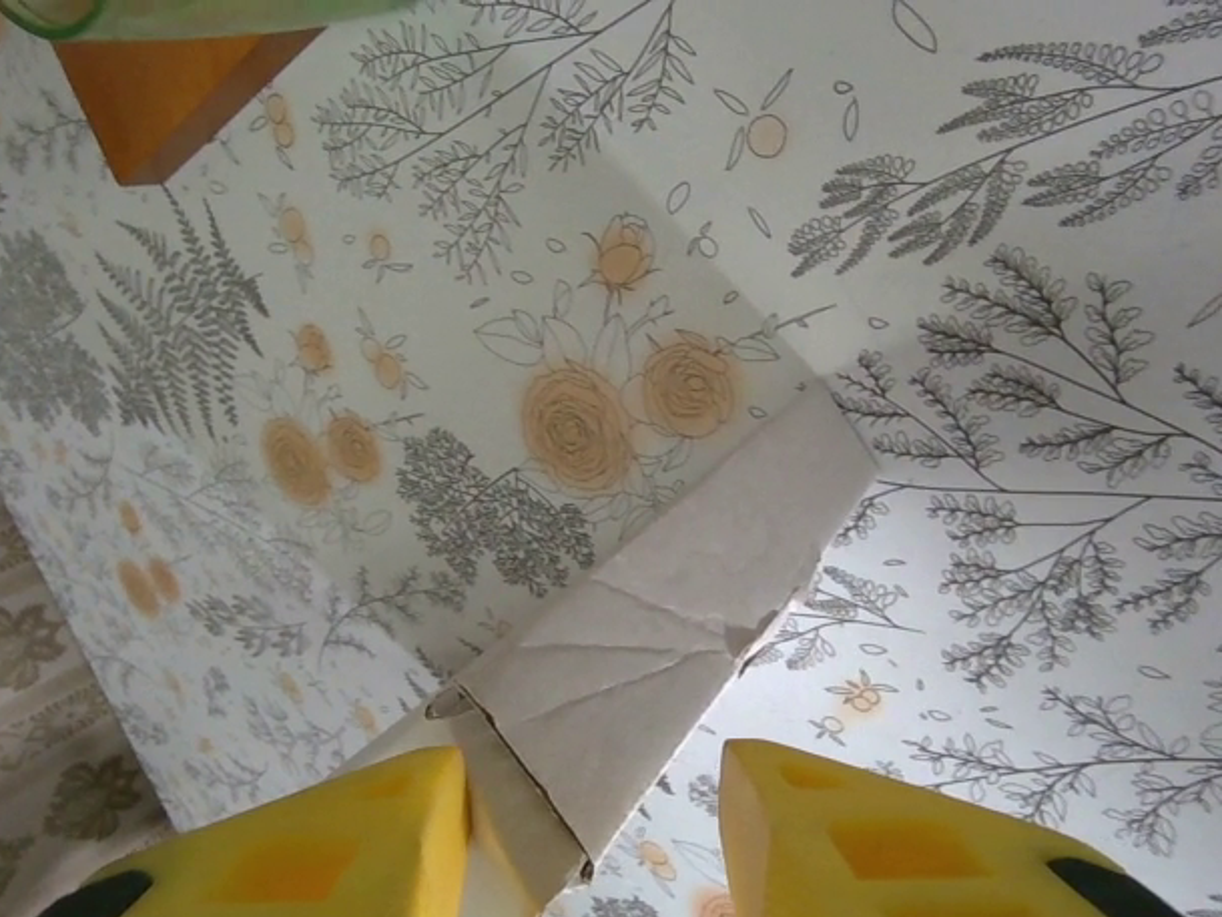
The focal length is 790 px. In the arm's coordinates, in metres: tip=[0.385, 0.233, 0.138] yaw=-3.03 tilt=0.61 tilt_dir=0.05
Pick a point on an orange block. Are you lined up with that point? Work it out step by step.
Orange block: at (169, 89)
Going straight down, the gripper lands at: (705, 658)
Error right in the image ≈ -0.232 m
Error up in the image ≈ 0.089 m
Image right, in the arm's axes = (cos(yaw), sin(yaw)) = (cos(-3.03), sin(-3.03)) = (-0.994, -0.111)
Image up, in the arm's axes = (-sin(yaw), cos(yaw)) = (0.111, -0.994)
Move = error right × image right + error up × image up = -0.232 × (-0.994, -0.111) + 0.089 × (0.111, -0.994) = (0.240, -0.063) m
Goal = tip + move = (0.385, 0.233) + (0.240, -0.063) = (0.625, 0.170) m
Distance to move = √(0.240² + (-0.063)²) = 0.248 m
Lined up (within 0.02 m)? 0.248 ≥ 0.02, so no
